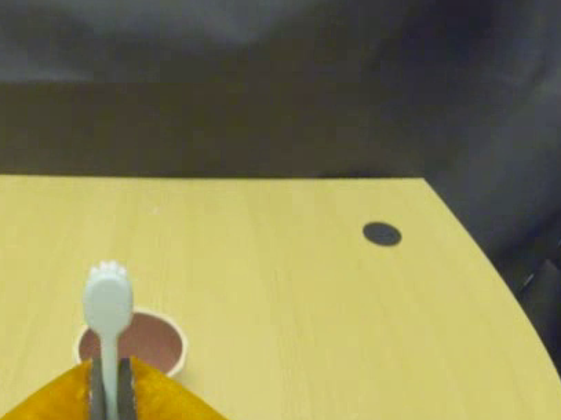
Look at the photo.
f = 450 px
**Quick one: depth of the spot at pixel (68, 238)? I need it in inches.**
about 18.8 inches

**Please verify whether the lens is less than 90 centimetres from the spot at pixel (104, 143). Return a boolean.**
true

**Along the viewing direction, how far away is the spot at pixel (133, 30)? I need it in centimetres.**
about 46.7 centimetres

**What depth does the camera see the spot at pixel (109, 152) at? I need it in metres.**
about 0.577 metres

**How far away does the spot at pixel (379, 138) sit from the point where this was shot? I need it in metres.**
about 0.639 metres

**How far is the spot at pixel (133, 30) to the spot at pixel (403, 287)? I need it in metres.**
about 0.469 metres

